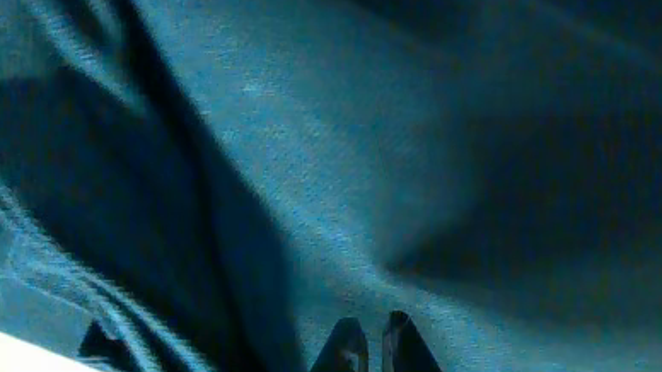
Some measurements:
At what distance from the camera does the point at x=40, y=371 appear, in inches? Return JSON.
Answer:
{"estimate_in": 10.1}
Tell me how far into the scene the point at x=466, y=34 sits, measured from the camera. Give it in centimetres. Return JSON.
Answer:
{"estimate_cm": 9.3}
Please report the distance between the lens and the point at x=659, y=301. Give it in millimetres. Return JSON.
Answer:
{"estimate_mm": 98}
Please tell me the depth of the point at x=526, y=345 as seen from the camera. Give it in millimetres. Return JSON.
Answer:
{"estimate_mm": 104}
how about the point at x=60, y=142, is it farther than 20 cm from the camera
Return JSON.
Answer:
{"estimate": false}
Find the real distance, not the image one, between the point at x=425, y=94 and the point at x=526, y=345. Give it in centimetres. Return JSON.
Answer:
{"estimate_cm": 5.2}
